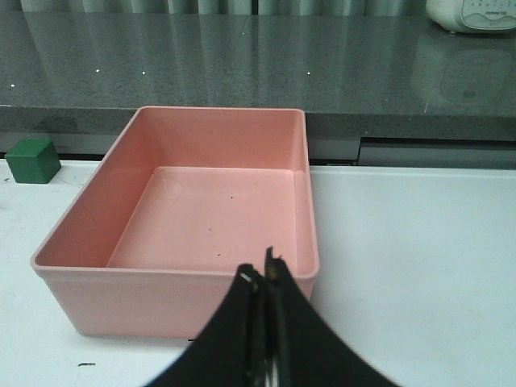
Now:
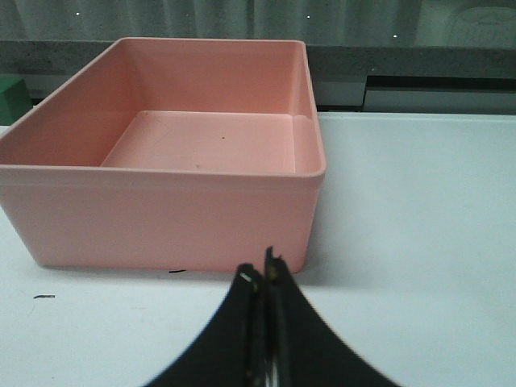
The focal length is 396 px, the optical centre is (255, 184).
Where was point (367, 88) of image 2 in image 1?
[361, 145]
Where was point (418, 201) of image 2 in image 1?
[402, 267]
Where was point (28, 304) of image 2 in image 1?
[74, 371]
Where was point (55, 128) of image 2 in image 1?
[90, 211]
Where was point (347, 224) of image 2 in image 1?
[340, 291]
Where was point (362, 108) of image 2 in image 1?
[357, 161]
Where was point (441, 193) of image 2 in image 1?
[423, 257]
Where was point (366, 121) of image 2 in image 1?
[360, 177]
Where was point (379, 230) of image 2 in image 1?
[367, 298]
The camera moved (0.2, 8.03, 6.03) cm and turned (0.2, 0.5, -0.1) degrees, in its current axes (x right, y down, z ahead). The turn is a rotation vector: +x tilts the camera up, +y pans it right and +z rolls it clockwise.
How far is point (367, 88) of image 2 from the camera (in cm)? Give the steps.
Match in image 1: (361, 145)
Lens distortion: small
Without the rotation = (361, 145) rotated by (-0.2, -0.5, 0.1) degrees = (357, 147)
Parallax in y = 147 - 88 = 59 px
Pixels from centre = 147 - 184 = -37 px
Depth = (focal length · move down - pixels from centre · move ahead) / parallax = (396 · 8.03 - (-37) · 6.03) / 59 = (3179.88 - (-223.11)) / 59 = 3402.99 / 59 = 57.7 cm
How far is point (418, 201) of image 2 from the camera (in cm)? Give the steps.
Match in image 1: (402, 267)
Lens distortion: small
Without the rotation = (402, 267) rotated by (-0.2, -0.5, 0.1) degrees = (398, 268)
Parallax in y = 268 - 201 = 67 px
Pixels from centre = 268 - 184 = 84 px
Depth = (focal length · move down - pixels from centre · move ahead) / parallax = (396 · 8.03 - 84 · 6.03) / 67 = (3179.88 - 506.52) / 67 = 2673.36 / 67 = 39.9 cm
